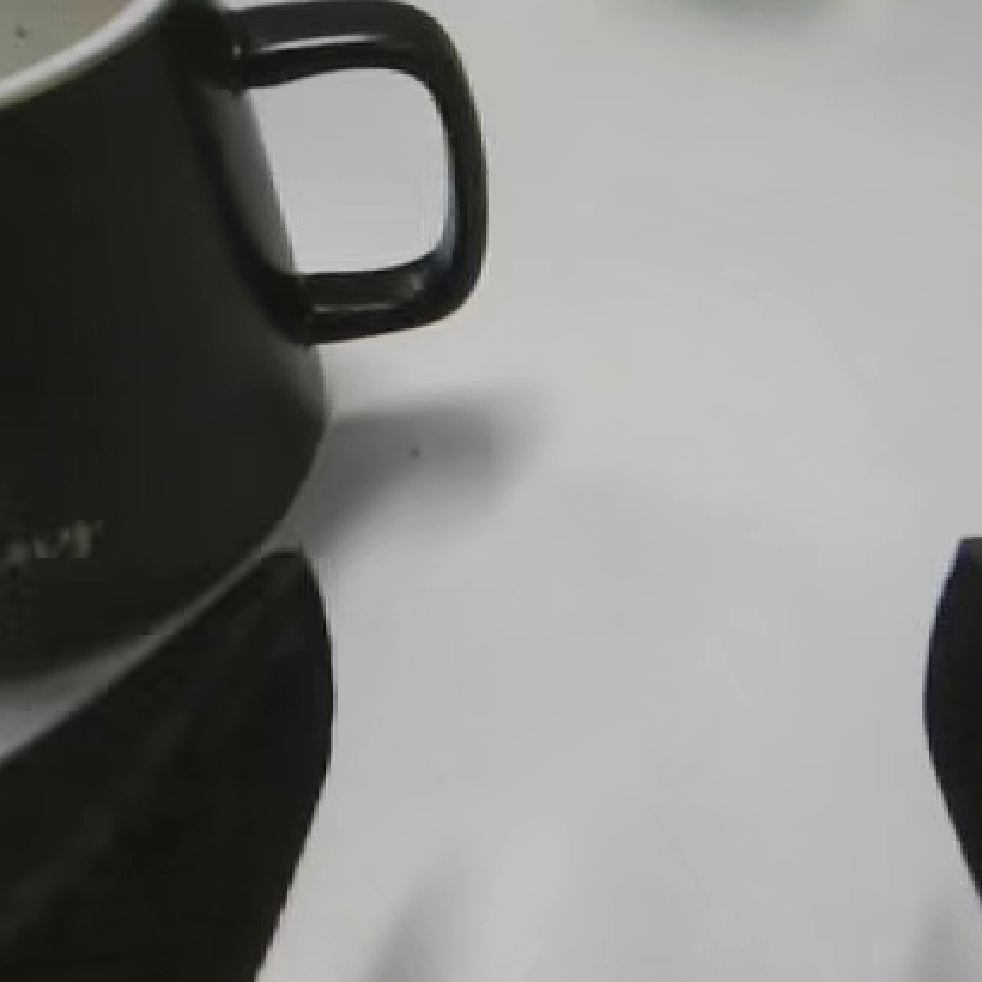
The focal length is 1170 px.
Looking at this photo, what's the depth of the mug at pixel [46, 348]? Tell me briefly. Close to 13.3 cm.
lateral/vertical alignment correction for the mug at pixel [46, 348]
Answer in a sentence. Go 6.6 cm left and 2.3 cm up.
